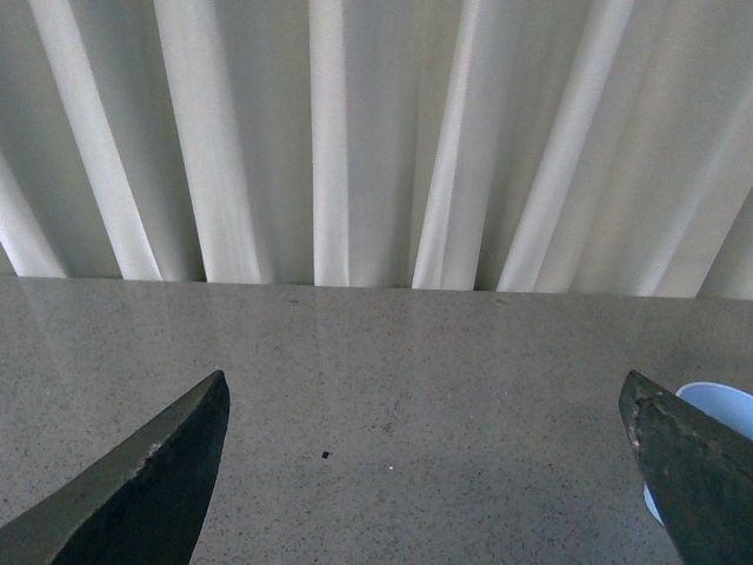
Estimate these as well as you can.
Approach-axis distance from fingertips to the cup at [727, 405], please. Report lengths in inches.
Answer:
~7.0 inches.
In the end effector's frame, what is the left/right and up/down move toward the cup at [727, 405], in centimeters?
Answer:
Right by 25.2 centimeters and down by 17.7 centimeters.
